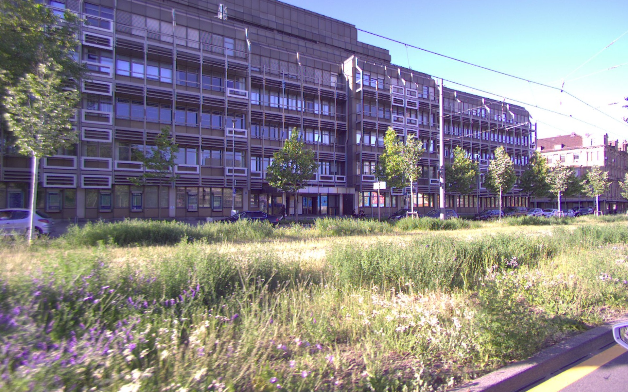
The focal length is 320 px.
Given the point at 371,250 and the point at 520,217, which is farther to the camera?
the point at 520,217

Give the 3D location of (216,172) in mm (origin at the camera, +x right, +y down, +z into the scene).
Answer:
(-10682, -2689, 34547)

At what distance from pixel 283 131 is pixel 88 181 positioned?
70.5 feet

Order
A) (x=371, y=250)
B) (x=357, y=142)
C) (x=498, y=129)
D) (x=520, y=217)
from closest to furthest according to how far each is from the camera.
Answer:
(x=371, y=250)
(x=520, y=217)
(x=357, y=142)
(x=498, y=129)

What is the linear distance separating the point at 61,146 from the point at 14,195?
23085mm

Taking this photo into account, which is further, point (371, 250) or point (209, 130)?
point (209, 130)

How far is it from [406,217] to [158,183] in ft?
82.1

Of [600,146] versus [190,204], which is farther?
[600,146]

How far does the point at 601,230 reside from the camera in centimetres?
1088

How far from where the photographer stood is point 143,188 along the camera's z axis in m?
31.3

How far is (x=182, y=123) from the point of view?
108 feet

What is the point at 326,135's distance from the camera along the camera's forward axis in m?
44.4

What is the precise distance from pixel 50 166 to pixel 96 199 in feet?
14.0

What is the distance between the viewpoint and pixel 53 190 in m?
27.8

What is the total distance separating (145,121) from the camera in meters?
31.4

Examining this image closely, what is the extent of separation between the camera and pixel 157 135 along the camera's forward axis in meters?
31.5

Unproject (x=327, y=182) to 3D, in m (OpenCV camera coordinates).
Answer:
(1.56, -2.06, 43.94)

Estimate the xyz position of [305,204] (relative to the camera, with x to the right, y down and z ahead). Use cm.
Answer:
(-155, 79, 4325)

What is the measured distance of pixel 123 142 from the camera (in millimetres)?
32335

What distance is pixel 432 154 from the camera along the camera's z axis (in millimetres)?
50327

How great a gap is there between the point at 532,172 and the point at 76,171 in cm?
6045

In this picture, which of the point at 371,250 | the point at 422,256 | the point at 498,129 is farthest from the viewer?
the point at 498,129

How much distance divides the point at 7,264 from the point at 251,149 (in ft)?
109
